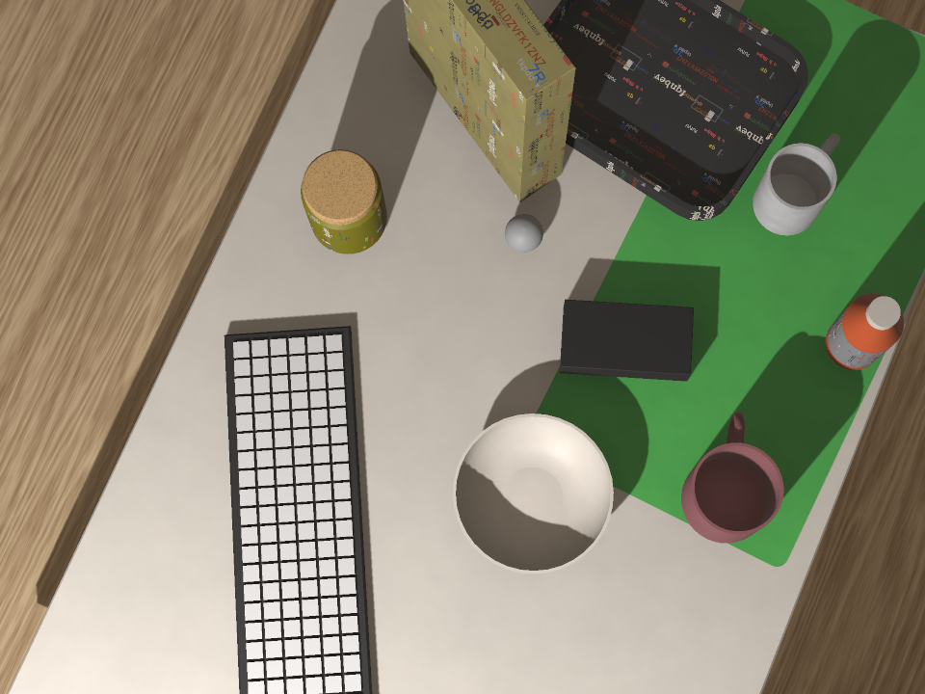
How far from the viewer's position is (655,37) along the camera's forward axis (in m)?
1.861

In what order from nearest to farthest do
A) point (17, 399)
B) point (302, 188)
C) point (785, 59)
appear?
point (302, 188)
point (785, 59)
point (17, 399)

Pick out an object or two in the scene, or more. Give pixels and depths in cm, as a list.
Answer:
- jar [344,201]: 170.9 cm
- mug [796,186]: 182.5 cm

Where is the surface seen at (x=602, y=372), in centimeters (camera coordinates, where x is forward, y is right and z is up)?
(177.2, 14.2, -2.6)

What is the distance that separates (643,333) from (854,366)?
0.713ft

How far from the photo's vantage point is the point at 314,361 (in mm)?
1782

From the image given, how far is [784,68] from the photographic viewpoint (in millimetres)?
1852

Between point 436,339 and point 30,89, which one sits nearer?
point 436,339

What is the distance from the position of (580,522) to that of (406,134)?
1.473 ft

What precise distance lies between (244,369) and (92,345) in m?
0.886

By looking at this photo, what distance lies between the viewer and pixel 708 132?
6.033ft

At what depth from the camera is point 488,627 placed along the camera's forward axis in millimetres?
1742

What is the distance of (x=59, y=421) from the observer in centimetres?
258.1

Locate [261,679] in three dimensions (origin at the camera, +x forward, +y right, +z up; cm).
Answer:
(172.2, -19.8, -32.7)

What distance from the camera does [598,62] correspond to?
185.6 cm

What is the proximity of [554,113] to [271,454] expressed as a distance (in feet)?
1.485

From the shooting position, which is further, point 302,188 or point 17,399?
point 17,399

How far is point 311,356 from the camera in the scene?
1.783 metres
